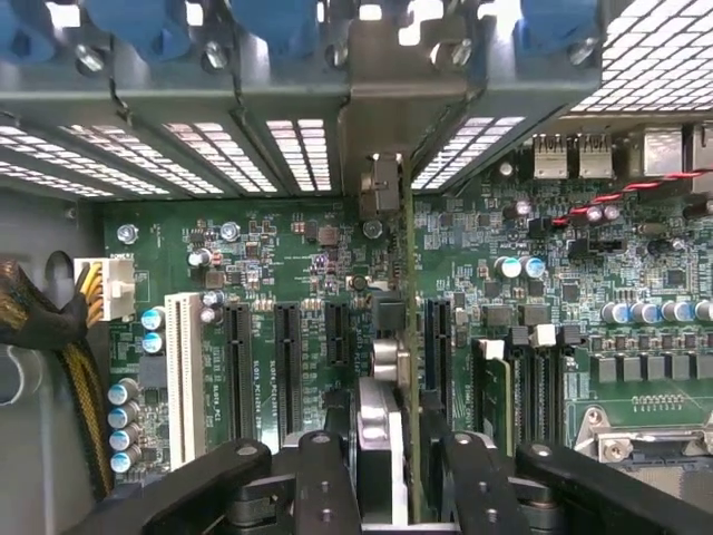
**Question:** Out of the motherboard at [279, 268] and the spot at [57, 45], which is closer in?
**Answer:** Looks like the spot at [57, 45].

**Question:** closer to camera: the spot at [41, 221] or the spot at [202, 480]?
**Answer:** Closer: the spot at [202, 480]

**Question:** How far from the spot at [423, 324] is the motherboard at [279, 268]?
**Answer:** Looks like 6.4 cm.

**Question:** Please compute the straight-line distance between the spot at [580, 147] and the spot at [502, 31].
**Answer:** The distance is about 11.5 cm.

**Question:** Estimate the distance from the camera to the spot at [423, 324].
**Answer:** 18.1 cm, roughly.

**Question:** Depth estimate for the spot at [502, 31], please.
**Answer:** Maybe 7.2 cm.

